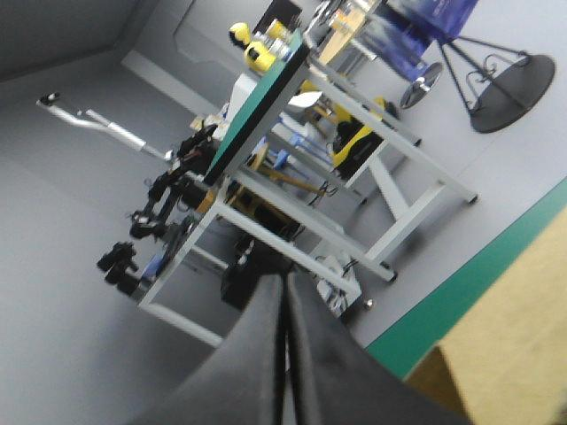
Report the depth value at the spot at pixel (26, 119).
3.71 meters

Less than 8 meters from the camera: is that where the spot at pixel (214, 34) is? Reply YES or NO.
YES

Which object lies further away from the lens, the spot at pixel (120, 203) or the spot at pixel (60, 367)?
the spot at pixel (120, 203)

